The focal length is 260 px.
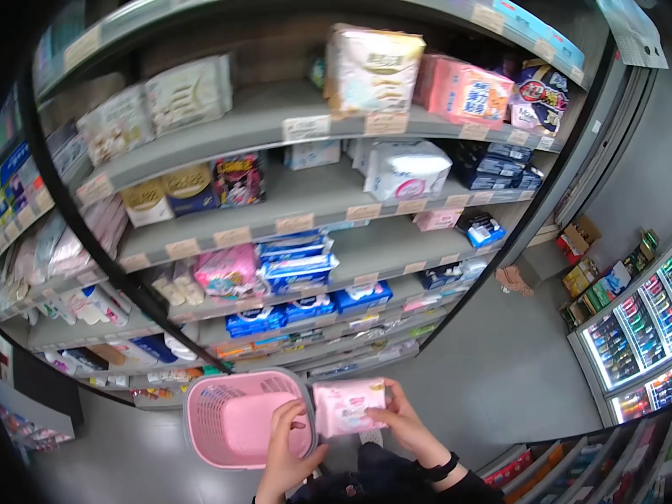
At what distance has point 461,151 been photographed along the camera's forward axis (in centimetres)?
45.4

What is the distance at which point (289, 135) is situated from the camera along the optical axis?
269 mm

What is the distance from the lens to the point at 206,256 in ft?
1.527

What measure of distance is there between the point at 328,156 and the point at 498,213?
52.1 cm

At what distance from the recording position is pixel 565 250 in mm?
1680

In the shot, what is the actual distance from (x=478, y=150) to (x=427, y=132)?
10.5 centimetres

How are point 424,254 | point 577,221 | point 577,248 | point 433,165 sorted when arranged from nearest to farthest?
point 433,165 < point 424,254 < point 577,248 < point 577,221

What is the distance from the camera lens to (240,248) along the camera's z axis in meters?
0.470

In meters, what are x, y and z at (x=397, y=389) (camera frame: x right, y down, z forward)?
(0.101, 0.234, 0.387)

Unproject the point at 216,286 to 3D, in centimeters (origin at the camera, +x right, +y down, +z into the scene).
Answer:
(-22.7, 6.3, 45.1)

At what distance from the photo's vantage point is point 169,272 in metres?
0.459

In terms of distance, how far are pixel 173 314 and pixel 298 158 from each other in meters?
0.421

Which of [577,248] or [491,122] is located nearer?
[491,122]

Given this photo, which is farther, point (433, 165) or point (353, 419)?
point (433, 165)

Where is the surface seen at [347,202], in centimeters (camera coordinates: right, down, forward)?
(1.8, -8.0, 41.4)

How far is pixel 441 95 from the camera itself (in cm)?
29.8

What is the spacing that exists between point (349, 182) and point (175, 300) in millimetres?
440

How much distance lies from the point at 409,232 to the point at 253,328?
1.539 ft

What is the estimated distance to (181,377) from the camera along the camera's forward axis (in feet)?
2.565

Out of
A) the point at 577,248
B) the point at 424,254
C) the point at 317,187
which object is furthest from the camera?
the point at 577,248

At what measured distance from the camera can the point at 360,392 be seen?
1.121 ft

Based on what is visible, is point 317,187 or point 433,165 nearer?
point 433,165

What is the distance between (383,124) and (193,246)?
1.040ft
